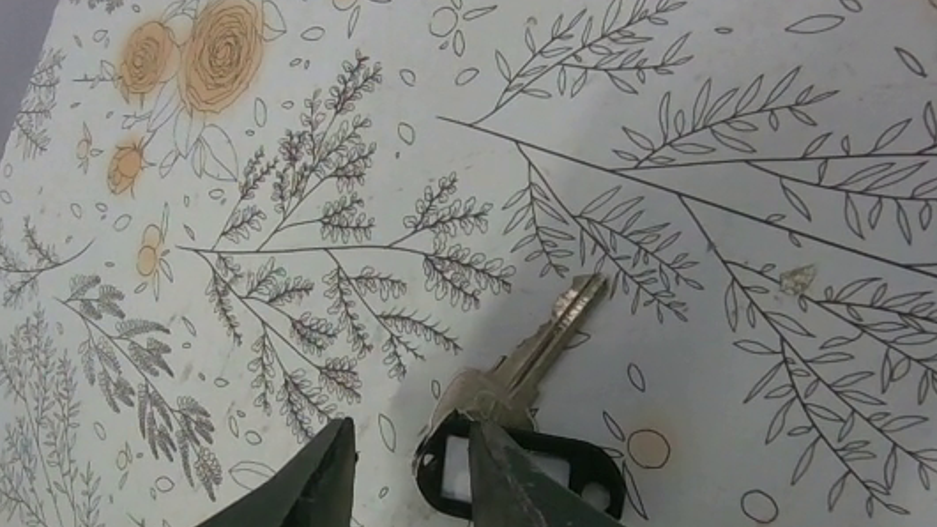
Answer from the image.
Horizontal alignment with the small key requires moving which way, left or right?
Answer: right
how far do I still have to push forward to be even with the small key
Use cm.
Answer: 1.1
